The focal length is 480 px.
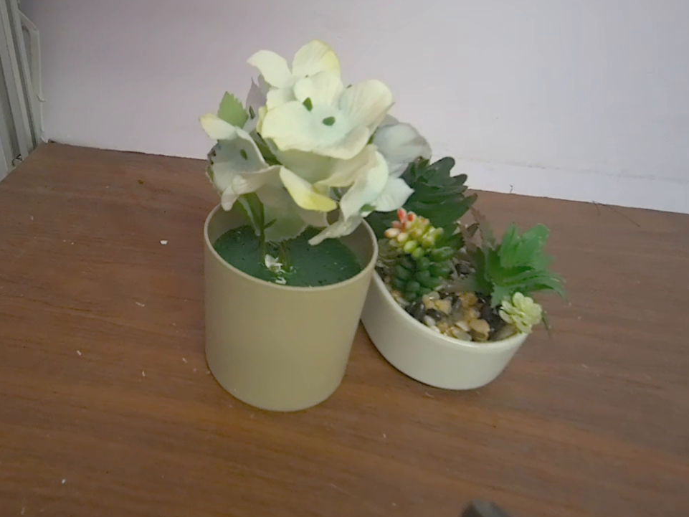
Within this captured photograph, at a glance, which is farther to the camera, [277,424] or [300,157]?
[277,424]

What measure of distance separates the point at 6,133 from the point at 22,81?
49 millimetres

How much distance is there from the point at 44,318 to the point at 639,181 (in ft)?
1.711

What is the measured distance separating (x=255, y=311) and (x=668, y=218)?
0.476 meters

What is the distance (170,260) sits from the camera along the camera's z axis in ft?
1.148

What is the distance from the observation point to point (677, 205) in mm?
538

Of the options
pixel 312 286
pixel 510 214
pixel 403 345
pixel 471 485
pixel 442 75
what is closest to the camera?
pixel 312 286

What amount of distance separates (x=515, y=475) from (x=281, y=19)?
13.81 inches

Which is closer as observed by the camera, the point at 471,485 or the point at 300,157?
the point at 300,157

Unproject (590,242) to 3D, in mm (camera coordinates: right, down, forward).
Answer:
(205, -15, 498)

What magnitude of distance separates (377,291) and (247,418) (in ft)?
0.323

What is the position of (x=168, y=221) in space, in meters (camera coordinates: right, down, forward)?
(-0.152, -0.028, 0.394)

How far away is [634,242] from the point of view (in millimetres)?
509

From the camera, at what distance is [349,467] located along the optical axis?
245 millimetres

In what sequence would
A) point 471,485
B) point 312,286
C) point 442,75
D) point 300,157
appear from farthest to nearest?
point 442,75
point 471,485
point 312,286
point 300,157

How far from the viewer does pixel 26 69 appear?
0.391 m

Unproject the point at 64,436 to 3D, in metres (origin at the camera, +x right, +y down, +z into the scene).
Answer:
(-0.138, 0.084, 0.216)

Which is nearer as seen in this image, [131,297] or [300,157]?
[300,157]

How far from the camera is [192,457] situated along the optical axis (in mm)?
228

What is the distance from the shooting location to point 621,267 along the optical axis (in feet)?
1.538

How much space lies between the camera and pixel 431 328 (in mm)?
276

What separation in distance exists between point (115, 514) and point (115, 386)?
68 mm

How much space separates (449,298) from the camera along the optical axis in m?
0.286
